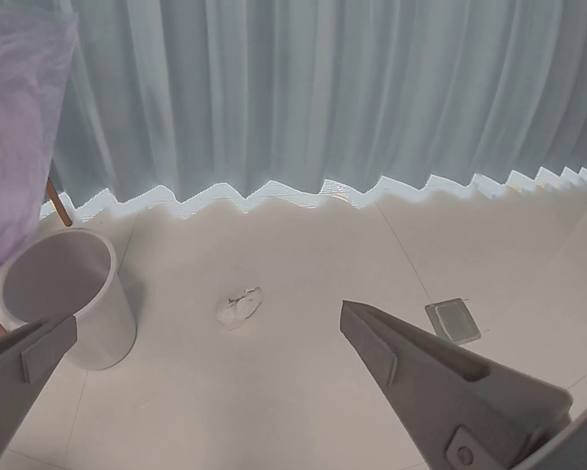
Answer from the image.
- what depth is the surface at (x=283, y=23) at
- 62.2 centimetres
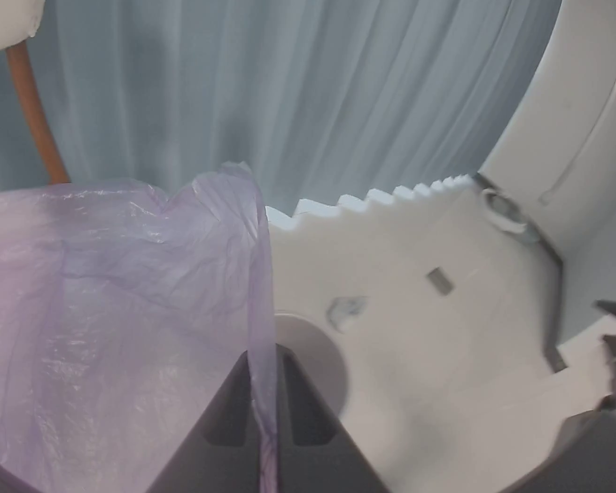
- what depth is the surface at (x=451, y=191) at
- 163.7 centimetres
